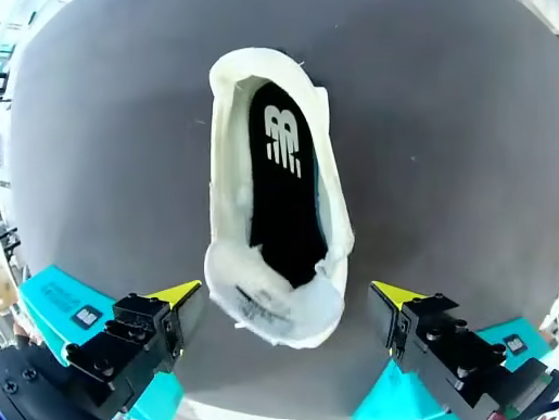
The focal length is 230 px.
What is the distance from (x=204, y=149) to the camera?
0.230 metres

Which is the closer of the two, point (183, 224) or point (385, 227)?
point (385, 227)

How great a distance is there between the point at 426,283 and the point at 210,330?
312mm

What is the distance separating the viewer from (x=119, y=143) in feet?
0.787

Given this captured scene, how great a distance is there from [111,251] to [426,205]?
443 mm

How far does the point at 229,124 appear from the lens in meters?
0.147

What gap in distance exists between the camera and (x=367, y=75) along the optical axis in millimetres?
189

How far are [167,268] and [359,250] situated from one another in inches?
9.70

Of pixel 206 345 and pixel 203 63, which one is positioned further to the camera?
pixel 206 345

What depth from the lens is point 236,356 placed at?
1.037 feet

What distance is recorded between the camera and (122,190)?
10.15 inches

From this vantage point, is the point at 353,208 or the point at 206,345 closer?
the point at 353,208

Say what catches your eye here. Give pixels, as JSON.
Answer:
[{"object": "shoe", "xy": [226, 205]}, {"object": "black insole", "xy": [286, 188]}]

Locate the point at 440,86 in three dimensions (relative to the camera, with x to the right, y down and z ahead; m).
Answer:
(0.175, -0.133, 0.178)

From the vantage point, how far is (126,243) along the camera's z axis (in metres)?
0.281

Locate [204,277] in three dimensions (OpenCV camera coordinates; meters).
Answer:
(-0.096, 0.087, 0.276)

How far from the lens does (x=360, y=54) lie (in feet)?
0.600

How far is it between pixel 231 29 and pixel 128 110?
0.161 m
